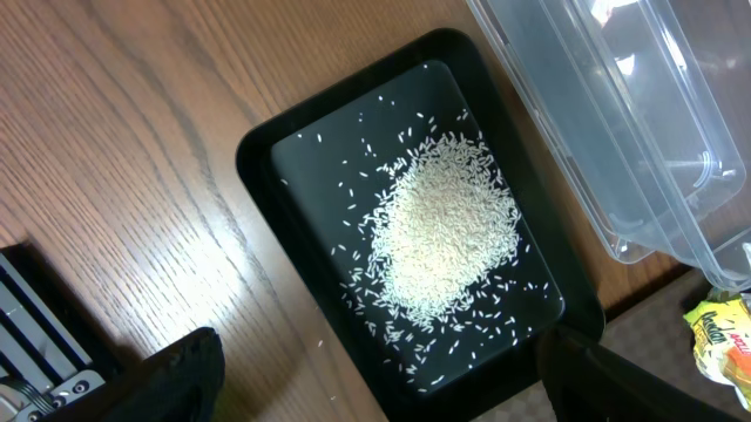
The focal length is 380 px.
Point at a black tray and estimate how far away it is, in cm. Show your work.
Location: (431, 77)
Endpoints: (341, 82), (512, 394)
Apparent span = sqrt((512 - 341)^2 + (394 - 82)^2) = 356 px
True span: about 29.0 cm
Depth = focal length * true span / apparent span = 380 * 29.0 / 356 = 31.0 cm
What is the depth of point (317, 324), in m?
0.317
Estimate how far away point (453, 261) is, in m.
0.318
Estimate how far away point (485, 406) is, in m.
0.323
